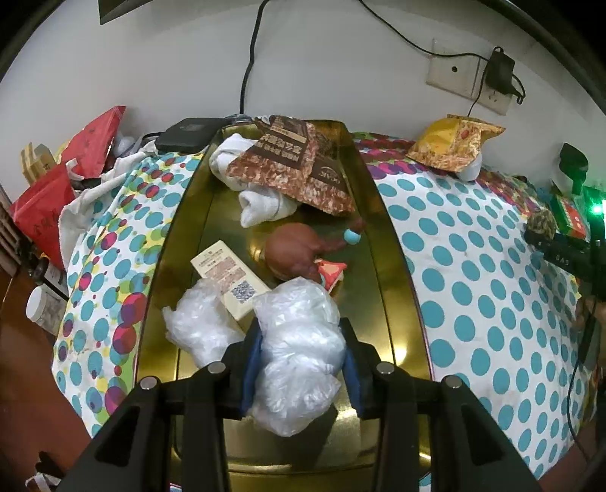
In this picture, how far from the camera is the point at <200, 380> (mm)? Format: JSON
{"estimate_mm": 66}
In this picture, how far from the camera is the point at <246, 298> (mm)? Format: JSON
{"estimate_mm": 140}
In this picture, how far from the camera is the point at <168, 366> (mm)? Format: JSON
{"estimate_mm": 126}
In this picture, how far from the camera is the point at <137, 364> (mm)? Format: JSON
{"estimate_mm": 95}
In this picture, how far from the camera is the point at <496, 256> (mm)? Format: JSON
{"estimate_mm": 198}
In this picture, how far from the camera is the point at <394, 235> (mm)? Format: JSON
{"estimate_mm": 144}
